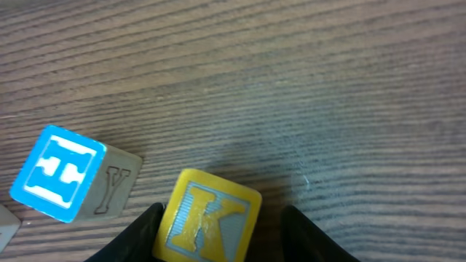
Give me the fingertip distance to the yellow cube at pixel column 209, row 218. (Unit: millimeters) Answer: 23 millimeters
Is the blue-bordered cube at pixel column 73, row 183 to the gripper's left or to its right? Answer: left
